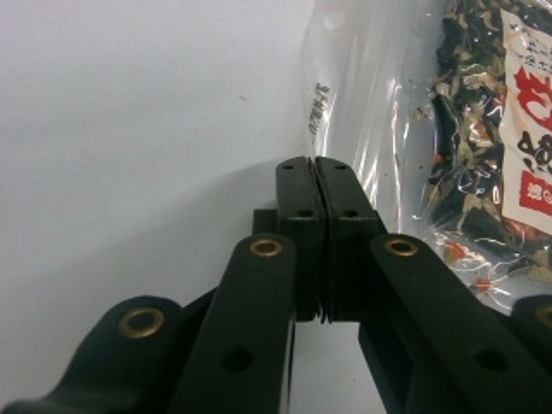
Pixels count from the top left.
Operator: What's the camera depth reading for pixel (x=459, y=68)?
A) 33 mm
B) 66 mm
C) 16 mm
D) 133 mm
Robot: D
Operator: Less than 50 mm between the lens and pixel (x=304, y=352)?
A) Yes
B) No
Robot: B
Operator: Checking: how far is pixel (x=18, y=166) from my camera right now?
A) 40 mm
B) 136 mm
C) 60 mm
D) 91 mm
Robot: D
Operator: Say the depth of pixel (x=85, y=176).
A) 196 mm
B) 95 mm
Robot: B
